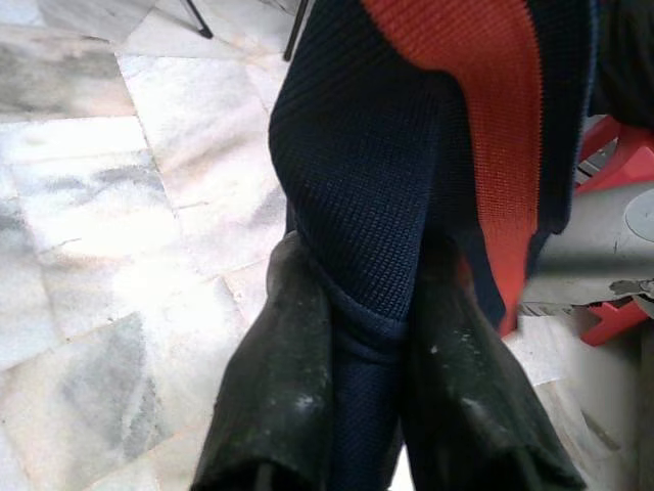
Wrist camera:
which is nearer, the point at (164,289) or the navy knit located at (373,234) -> navy knit located at (373,234)
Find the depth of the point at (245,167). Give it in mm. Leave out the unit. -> 968
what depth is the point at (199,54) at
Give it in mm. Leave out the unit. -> 1090
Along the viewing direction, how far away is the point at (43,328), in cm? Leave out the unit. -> 71.2
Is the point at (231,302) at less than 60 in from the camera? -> yes
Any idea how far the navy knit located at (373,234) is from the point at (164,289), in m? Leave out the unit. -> 0.804
